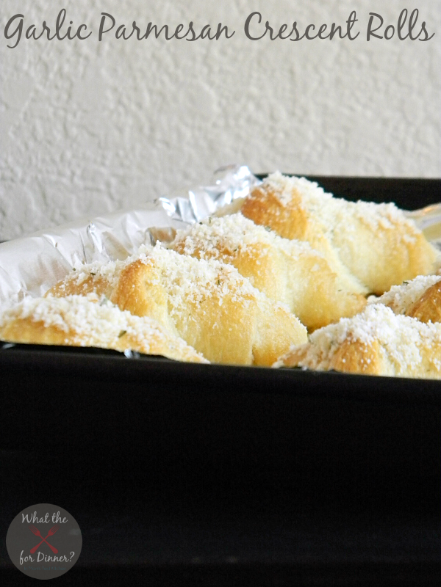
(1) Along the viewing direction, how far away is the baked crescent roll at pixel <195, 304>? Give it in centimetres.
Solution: 39.3
